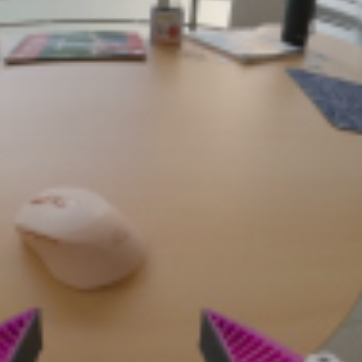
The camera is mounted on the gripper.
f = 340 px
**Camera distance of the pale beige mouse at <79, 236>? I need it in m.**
Roughly 0.221 m.

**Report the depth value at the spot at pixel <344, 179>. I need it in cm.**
The camera is 39.0 cm from the spot at pixel <344, 179>.

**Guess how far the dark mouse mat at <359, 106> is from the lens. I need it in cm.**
Its depth is about 59.8 cm.

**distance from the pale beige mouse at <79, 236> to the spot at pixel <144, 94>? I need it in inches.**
I get 12.5 in.

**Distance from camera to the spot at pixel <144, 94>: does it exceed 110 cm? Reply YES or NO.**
NO

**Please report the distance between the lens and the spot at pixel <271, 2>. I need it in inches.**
I'd say 60.9 in.

